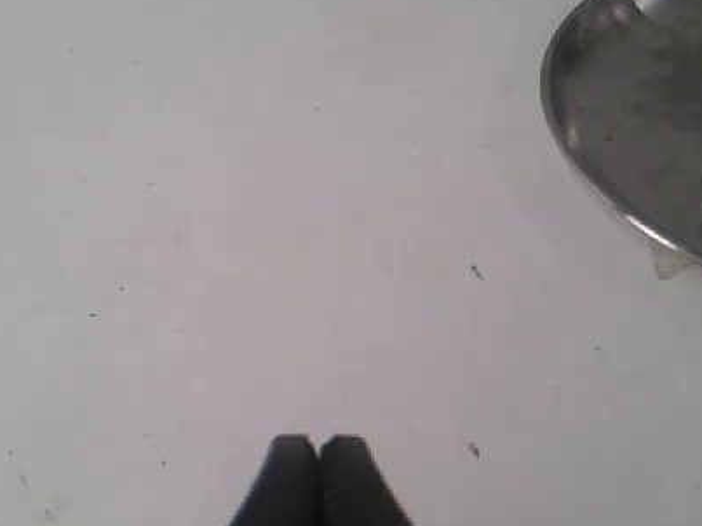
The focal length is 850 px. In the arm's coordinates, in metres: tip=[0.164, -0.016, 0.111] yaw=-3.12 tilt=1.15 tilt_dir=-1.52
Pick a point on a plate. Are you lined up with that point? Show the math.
Plate: at (624, 84)
Going straight down, the gripper lands: below the picture
Error right in the picture ≈ 0.128 m
Error up in the picture ≈ 0.254 m
Picture right, in the arm's axes = (cos(yaw), sin(yaw)) = (cos(-3.12), sin(-3.12)) = (-1.000, -0.022)
Picture up, in the arm's axes = (-sin(yaw), cos(yaw)) = (0.022, -1.000)
Move = error right · picture right + error up · picture up = 0.128 · (-1.000, -0.022) + 0.254 · (0.022, -1.000) = (-0.122, -0.257) m
Target = tip + move = (0.164, -0.016) + (-0.122, -0.257) = (0.042, -0.273) m
Length of the move = √((-0.122)² + (-0.257)²) = 0.284 m
Lined up (within 0.02 m)? 0.284 ≥ 0.02, so no
